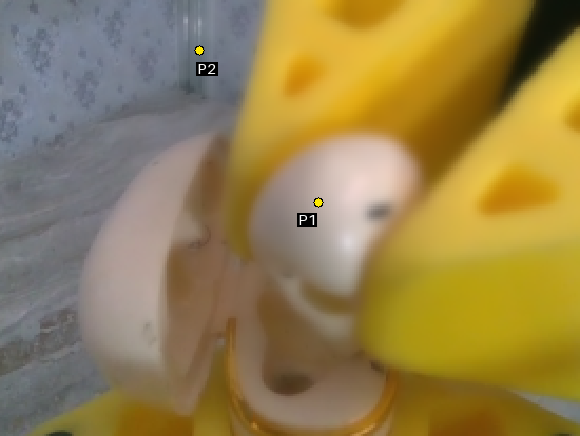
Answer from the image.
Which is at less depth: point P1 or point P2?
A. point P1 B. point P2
A
